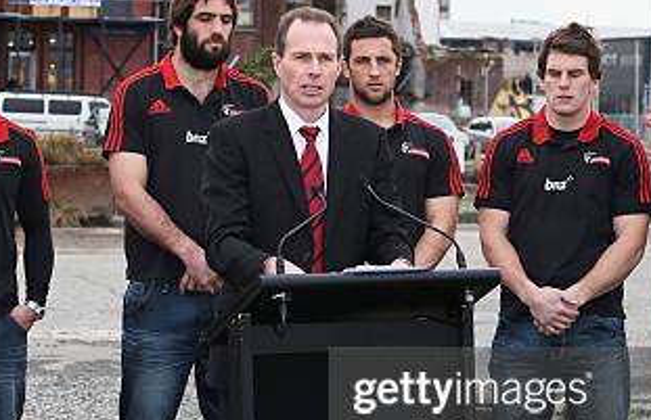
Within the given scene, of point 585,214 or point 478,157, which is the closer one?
point 585,214

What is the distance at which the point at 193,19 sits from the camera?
23.9 feet

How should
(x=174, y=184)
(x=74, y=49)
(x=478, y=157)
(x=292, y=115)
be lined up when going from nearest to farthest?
(x=292, y=115), (x=174, y=184), (x=478, y=157), (x=74, y=49)

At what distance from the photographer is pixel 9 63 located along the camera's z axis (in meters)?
76.5

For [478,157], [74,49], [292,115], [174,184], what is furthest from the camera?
[74,49]

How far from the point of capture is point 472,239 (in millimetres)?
28879

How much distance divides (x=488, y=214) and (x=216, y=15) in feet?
4.16

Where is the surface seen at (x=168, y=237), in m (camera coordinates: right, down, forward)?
(-0.55, 0.10, 7.11)

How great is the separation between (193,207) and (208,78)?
497 mm

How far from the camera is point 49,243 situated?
304 inches

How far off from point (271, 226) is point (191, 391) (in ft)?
26.4

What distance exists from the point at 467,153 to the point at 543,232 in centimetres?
4518

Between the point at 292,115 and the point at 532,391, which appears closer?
the point at 292,115

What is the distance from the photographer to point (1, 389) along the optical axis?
745cm

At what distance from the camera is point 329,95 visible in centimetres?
612

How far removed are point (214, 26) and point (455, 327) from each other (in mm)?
2413

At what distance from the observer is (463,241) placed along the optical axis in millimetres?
28291

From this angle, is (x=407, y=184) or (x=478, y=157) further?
(x=478, y=157)

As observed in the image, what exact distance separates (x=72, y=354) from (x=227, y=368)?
35.5 ft

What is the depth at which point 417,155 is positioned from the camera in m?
7.74

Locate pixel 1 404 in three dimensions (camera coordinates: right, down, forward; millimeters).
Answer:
(-1209, 725, 7461)

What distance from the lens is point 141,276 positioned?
732 centimetres

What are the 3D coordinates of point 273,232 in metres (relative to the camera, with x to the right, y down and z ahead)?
(-0.16, 0.07, 6.14)
